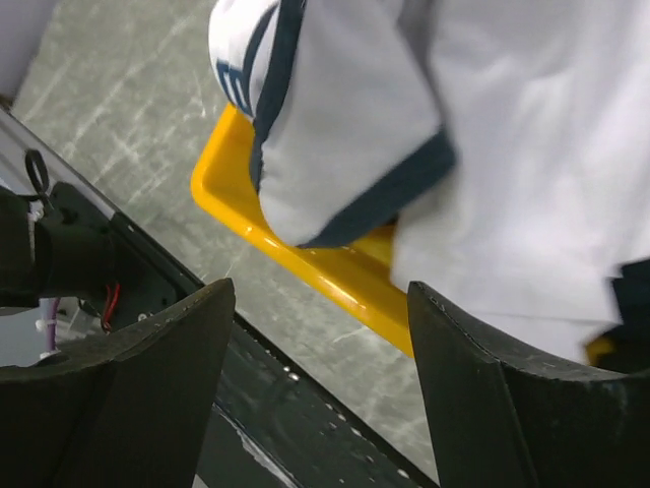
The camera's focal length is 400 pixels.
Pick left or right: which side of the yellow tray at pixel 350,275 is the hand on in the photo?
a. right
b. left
b

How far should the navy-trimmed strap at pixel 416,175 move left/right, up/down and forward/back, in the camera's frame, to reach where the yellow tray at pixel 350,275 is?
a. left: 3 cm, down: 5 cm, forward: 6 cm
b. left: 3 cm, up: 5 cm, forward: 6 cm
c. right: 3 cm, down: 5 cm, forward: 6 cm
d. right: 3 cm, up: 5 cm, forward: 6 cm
a

